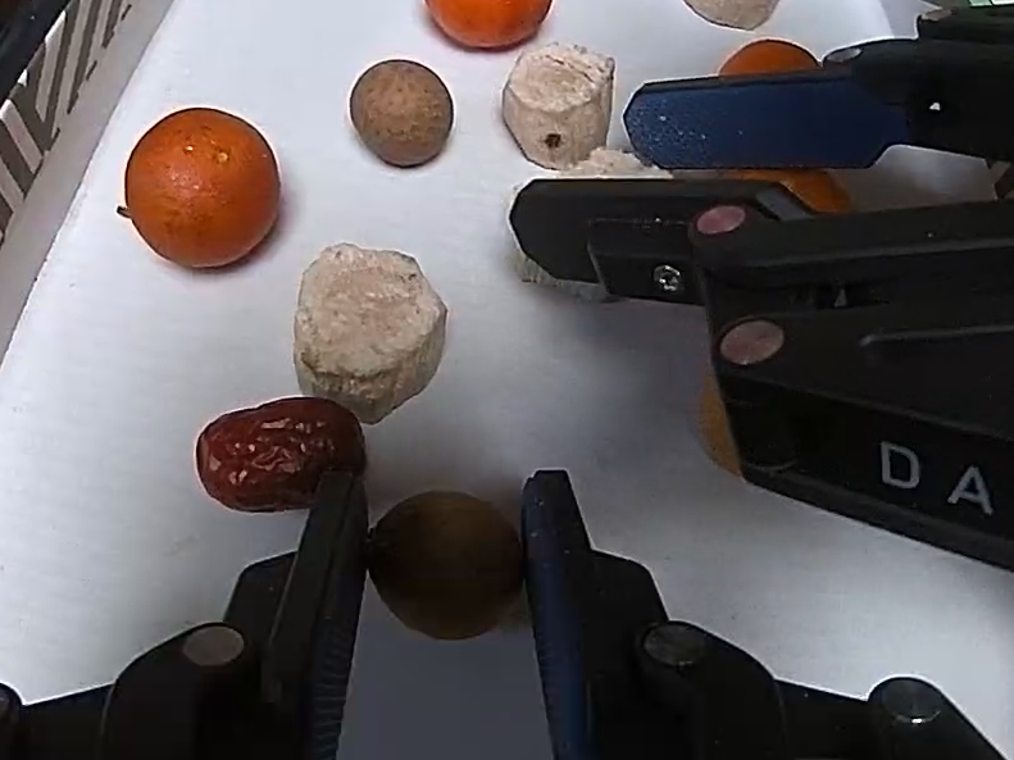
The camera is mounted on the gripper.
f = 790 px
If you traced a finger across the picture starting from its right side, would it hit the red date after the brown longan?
Yes.
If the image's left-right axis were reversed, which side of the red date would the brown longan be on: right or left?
Left.
